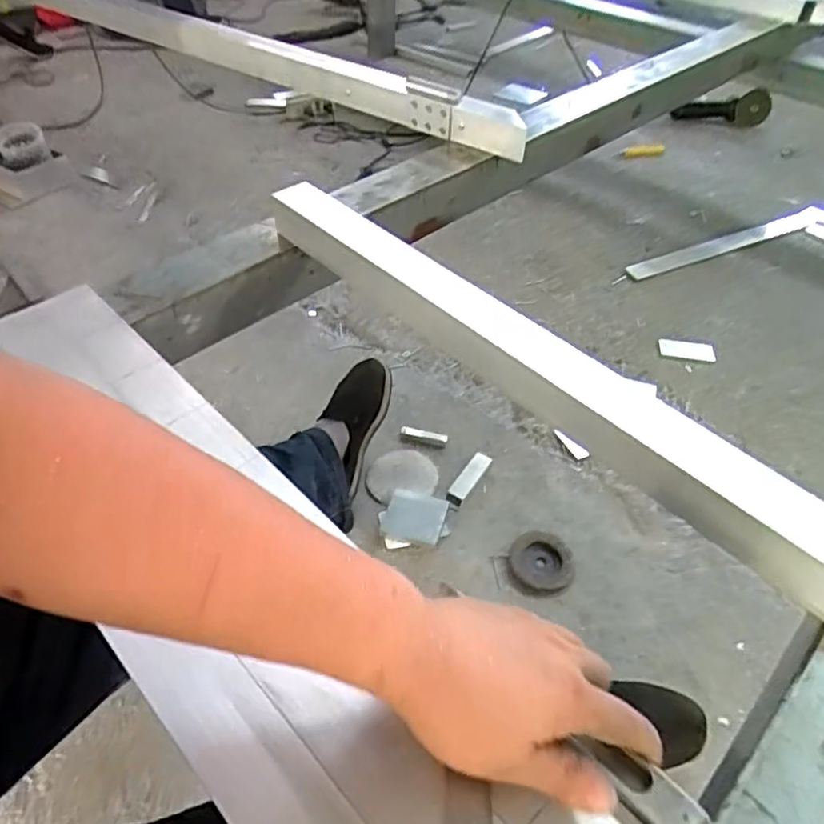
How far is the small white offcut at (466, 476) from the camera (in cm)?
104.4
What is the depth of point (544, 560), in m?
0.926
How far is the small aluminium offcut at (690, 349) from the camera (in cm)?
131.7
